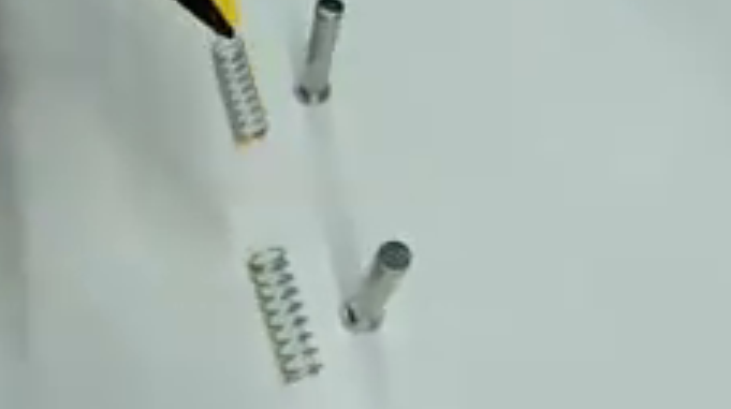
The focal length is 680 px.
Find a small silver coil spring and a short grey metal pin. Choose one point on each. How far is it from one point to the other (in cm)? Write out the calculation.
Small silver coil spring: pixel (278, 297), depth ~ 27.5 cm
Short grey metal pin: pixel (394, 259), depth ~ 22.7 cm
Difference across the image ~ 4.3 cm
Depth difference = 27.5 - 22.7 = 4.8 cm
Straight-line distance = sqrt(difference across the image**2 + depth difference**2) = sqrt(4.3**2 + 4.8**2) = 6.4 cm
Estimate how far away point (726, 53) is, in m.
0.404
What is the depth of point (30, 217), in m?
0.282
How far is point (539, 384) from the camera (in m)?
0.267
